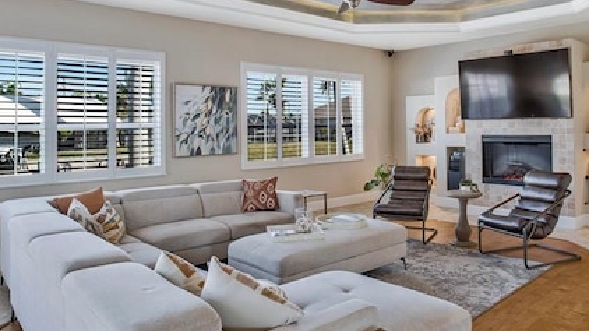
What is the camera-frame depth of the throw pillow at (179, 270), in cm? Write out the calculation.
Opposite edges: (157, 259), (203, 285)
Physical span parallel to the image plane ~ 24.5 cm
Span in the image = sqrt((203 - 157)**2 + (285 - 259)**2) = 53 px
Focal length ~ 460 px
Distance from the camera = focal length * physical span / span in the image = 460 * 24.5 / 53 = 212.6 cm
